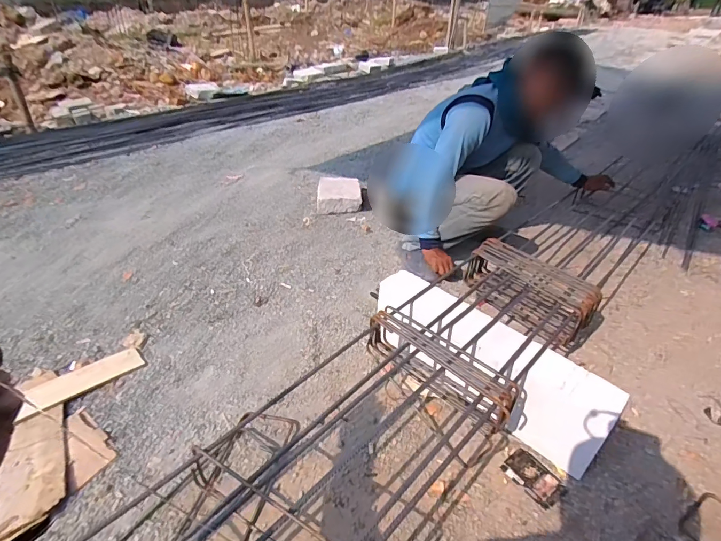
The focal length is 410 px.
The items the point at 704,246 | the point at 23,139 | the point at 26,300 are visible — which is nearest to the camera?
the point at 26,300

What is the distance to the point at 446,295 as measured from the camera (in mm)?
1087

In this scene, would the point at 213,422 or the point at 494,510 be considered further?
the point at 213,422

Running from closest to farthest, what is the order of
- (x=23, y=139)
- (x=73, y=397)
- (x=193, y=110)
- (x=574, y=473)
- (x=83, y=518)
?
(x=83, y=518) < (x=574, y=473) < (x=73, y=397) < (x=23, y=139) < (x=193, y=110)

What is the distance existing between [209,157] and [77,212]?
65.8 cm

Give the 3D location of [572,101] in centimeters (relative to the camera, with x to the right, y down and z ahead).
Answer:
(59.3, -47.0, 115.3)

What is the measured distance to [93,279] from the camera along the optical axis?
1261 millimetres

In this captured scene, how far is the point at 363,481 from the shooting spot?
0.830m

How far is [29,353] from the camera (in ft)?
3.375

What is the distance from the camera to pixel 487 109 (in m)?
1.133

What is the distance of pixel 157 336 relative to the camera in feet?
3.636

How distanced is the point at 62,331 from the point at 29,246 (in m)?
0.473

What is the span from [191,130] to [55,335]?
152.6 cm

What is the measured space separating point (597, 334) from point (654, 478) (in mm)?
416

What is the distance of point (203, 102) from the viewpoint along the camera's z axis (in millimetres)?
2601

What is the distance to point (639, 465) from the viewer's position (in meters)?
0.870

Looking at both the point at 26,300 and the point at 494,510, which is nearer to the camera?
the point at 494,510

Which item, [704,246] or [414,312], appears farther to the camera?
[704,246]

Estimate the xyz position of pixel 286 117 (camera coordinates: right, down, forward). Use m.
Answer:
(-0.450, -0.930, 2.513)

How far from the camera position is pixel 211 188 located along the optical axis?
177.6cm

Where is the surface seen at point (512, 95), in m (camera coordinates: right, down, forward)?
(0.442, -0.508, 1.203)

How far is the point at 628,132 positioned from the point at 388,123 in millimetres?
1282

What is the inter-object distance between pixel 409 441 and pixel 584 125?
221.9 cm
